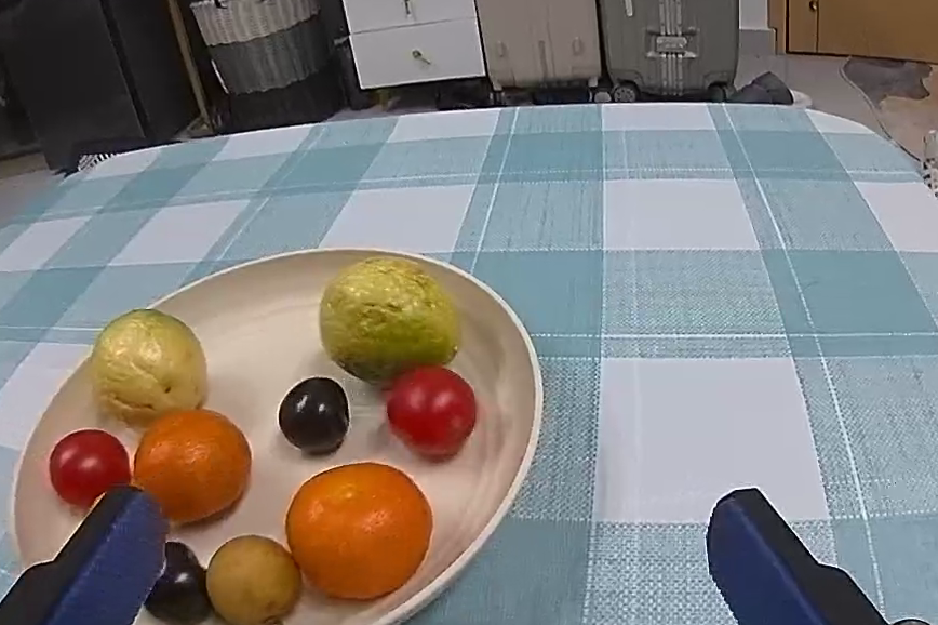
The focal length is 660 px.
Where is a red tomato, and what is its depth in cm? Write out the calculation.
Position in the image: (432, 407)
Edges: (399, 378), (465, 439)
Apparent size = √((465 − 399)² + (439 − 378)²) = 90 px
Actual size ≈ 3.0 cm
Depth = focal length × actual size / apparent size = 660 × 3.0 / 90 = 22.0 cm
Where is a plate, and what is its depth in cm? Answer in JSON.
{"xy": [252, 314], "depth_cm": 30.2}
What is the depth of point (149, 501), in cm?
10.5
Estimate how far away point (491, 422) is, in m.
0.227
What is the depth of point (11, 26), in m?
2.183
